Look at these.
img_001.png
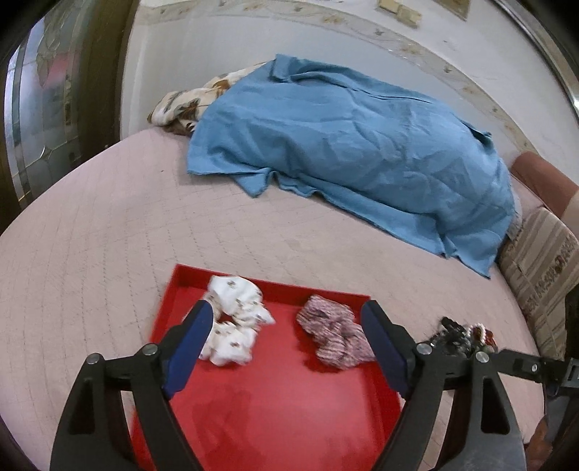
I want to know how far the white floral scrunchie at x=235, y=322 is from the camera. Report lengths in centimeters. Roughly 19.3 centimetres
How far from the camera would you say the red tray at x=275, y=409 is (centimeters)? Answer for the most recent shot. Roughly 16.2 centimetres
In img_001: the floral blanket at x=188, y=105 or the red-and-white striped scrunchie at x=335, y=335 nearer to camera The red-and-white striped scrunchie
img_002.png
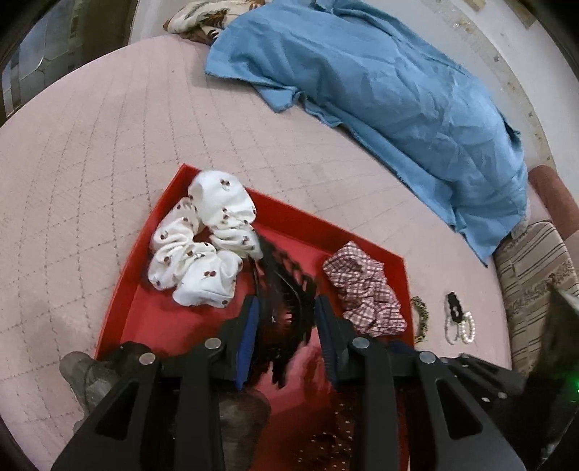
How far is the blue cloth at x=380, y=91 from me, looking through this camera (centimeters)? Roughly 33.6 centimetres
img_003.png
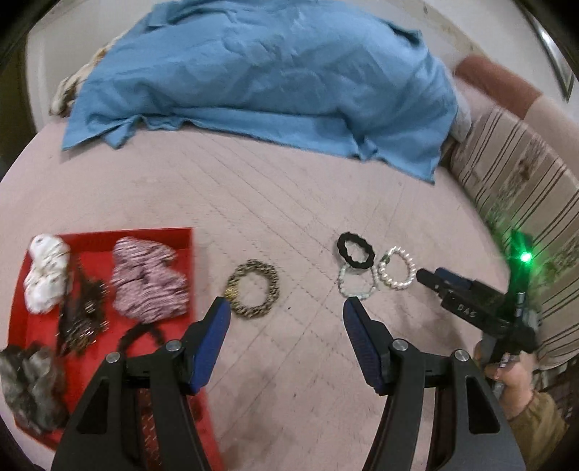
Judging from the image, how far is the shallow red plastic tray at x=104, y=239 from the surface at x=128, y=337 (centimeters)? Roughly 10.8 centimetres
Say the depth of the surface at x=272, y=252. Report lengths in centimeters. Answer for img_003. Roughly 25.7 centimetres
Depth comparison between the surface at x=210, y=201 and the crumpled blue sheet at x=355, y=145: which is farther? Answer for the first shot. The crumpled blue sheet at x=355, y=145
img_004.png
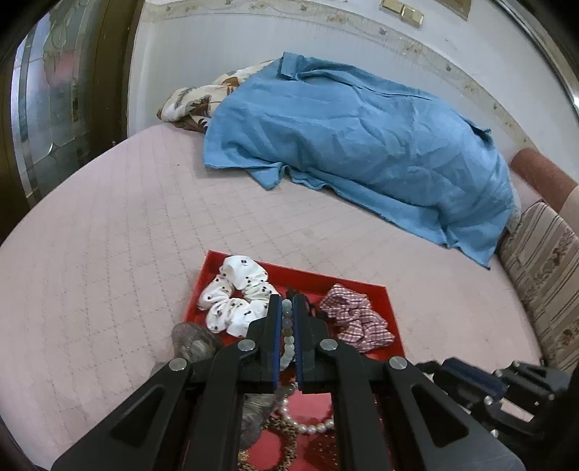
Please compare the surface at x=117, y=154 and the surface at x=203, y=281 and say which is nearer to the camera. The surface at x=203, y=281
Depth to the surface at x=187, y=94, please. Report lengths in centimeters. Roughly 54.5 centimetres
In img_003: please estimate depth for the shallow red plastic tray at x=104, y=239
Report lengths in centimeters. Roughly 17.9 centimetres
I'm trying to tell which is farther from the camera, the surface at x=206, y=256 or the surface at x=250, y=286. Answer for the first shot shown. The surface at x=206, y=256
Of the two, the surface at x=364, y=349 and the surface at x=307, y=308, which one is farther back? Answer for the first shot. The surface at x=307, y=308
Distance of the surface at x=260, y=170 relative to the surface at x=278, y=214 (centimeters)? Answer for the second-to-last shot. Roughly 9.8 centimetres
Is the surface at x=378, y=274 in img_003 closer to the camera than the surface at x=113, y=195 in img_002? No
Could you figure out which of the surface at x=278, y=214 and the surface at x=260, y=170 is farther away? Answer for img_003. The surface at x=260, y=170
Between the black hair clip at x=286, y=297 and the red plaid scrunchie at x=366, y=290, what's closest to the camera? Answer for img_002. The black hair clip
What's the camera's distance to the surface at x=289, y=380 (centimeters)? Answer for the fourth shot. Roughly 18.2 centimetres
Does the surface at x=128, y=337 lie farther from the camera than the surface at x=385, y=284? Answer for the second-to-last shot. No
